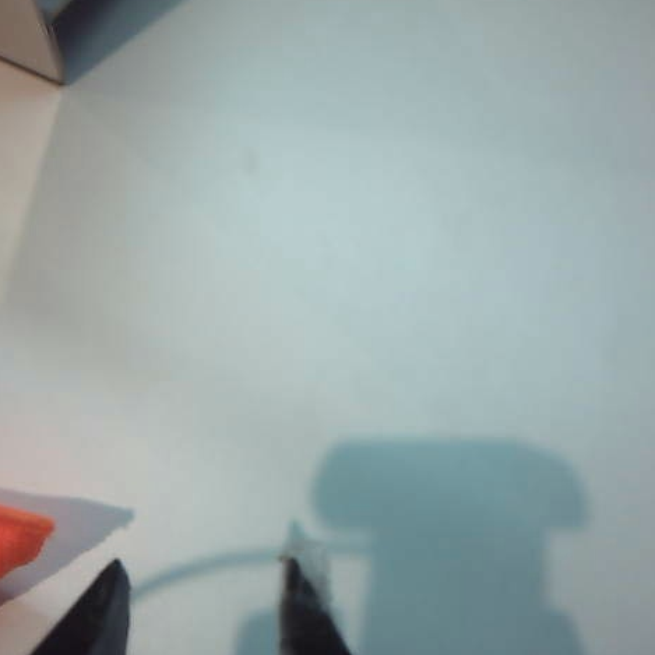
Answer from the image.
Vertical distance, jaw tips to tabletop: 0.12 meters
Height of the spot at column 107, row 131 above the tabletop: 0.00 meters
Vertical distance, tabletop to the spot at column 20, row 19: 0.03 meters
